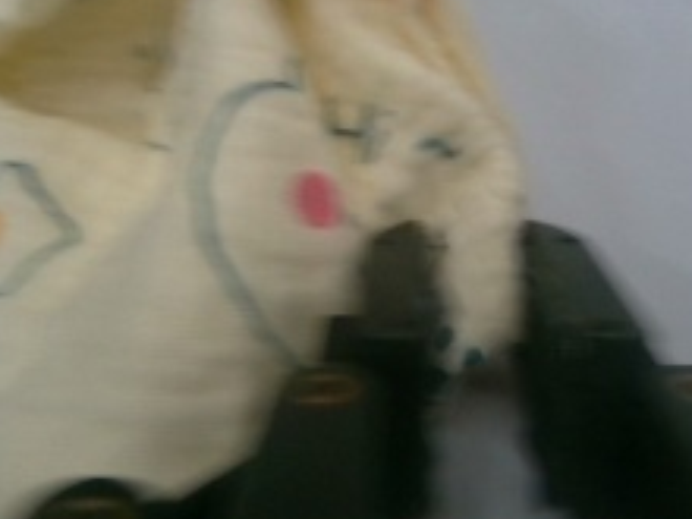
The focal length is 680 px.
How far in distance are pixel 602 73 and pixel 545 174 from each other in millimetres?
29

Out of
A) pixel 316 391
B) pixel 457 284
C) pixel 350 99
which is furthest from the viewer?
pixel 350 99

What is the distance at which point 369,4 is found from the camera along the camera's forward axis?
158mm

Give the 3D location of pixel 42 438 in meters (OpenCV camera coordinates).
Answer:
(-0.054, 0.032, 0.128)

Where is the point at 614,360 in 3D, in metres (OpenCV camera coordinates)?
(0.032, 0.012, 0.078)

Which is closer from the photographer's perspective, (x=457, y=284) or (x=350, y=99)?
(x=457, y=284)

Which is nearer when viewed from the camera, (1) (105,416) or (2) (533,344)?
(2) (533,344)

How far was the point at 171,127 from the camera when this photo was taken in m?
0.164

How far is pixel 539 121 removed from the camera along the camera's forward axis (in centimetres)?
13.9

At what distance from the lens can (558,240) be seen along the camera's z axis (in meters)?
0.105

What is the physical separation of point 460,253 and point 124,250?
75 mm

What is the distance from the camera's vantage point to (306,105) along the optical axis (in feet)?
0.471

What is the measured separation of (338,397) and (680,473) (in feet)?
0.117

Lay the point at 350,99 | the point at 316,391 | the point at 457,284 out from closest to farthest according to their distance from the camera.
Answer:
the point at 316,391 < the point at 457,284 < the point at 350,99

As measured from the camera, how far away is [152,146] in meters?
0.168

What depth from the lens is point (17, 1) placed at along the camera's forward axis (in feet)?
0.568

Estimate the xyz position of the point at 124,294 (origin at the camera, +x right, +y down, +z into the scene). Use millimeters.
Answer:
(-43, 7, 139)

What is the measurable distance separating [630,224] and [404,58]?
0.059 metres

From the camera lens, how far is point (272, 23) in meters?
0.156

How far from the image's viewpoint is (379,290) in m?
0.093

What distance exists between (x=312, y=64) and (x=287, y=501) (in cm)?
11.6

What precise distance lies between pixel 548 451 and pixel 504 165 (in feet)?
0.185

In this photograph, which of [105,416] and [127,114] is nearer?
[105,416]
